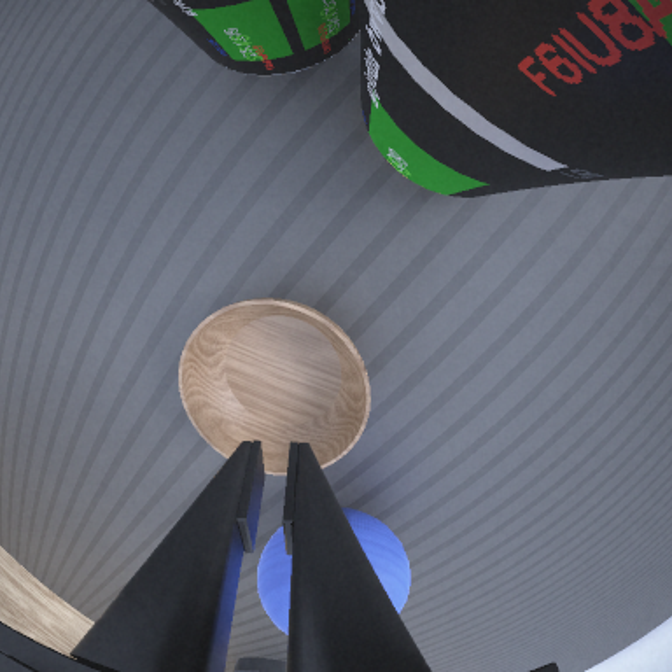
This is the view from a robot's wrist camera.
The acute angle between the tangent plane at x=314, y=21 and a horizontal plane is 90°.
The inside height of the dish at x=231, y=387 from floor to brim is 20 mm.
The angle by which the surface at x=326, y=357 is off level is 1°.
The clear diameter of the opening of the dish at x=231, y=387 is 65 mm.
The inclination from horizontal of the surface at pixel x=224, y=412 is 57°.
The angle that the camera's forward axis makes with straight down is 19°.
